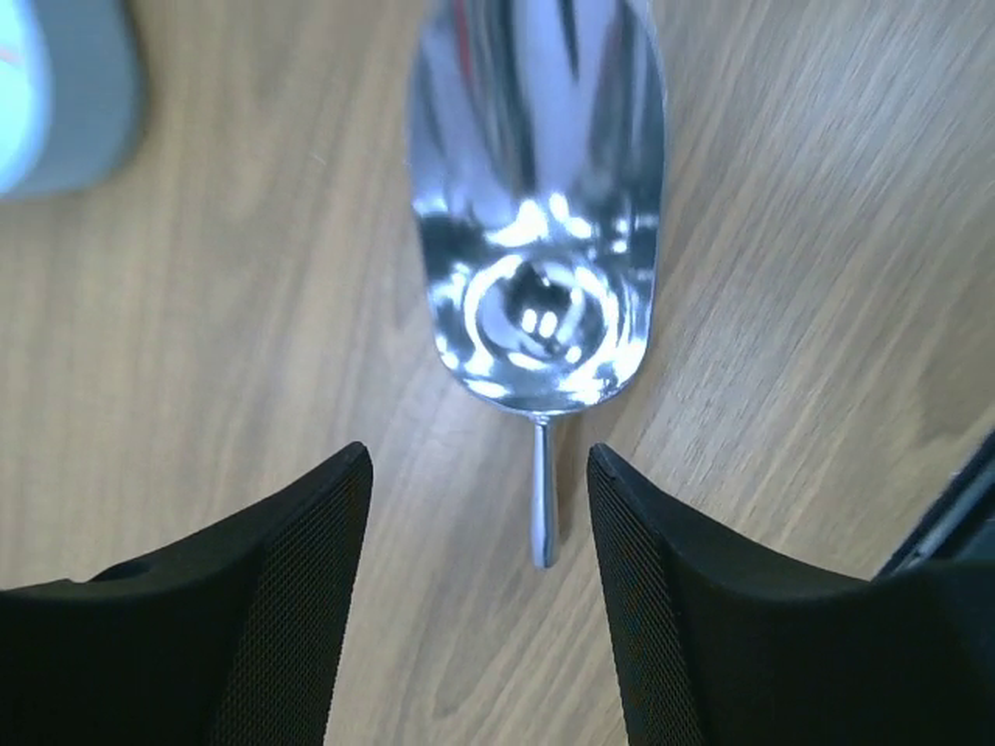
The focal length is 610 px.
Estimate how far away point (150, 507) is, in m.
0.261
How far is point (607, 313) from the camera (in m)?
0.185
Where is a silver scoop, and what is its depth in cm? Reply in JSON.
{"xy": [537, 100], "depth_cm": 17.1}
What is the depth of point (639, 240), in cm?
18.0
